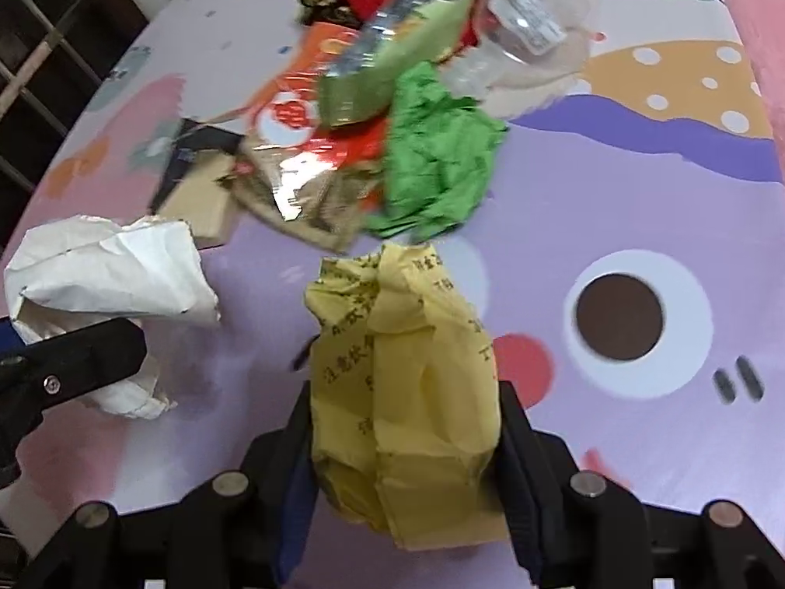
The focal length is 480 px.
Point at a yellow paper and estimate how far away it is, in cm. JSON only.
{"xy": [403, 366], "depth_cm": 9.3}
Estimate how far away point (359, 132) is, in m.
0.265
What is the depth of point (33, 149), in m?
0.587
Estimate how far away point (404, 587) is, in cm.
16.0
